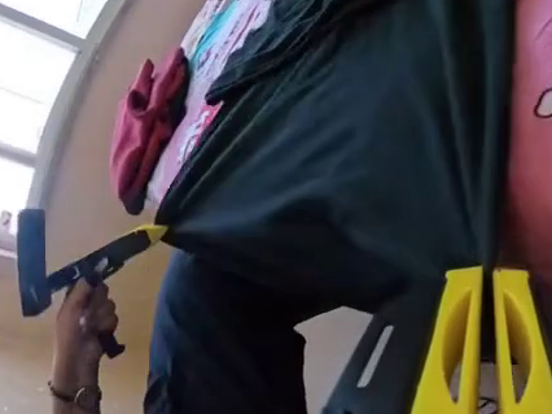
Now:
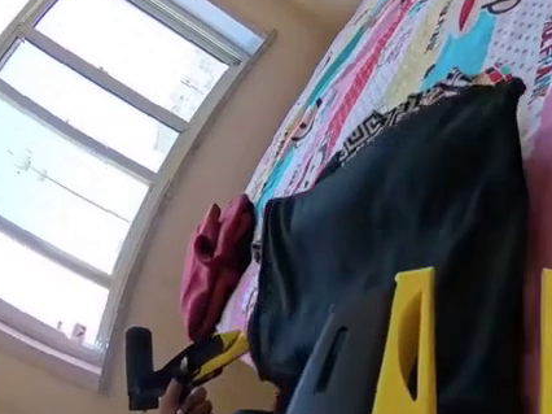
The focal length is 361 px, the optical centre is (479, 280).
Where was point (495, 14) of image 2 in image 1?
out of view
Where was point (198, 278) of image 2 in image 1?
[131, 135]
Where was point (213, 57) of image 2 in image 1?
out of view
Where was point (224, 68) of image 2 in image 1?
out of view
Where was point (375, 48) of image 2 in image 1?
out of view
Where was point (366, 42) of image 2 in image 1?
out of view
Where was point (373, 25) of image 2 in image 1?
out of view
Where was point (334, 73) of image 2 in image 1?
out of view
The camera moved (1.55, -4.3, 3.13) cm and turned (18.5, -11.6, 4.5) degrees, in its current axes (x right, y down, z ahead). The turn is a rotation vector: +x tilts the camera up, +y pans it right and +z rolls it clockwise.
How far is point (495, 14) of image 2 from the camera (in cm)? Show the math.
In image 1: out of view, so can't triangulate
Depth ≈ 46.6 cm
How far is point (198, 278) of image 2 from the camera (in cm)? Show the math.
In image 1: (131, 135)
Lens distortion: too large to triangulate
Depth ≈ 67.8 cm
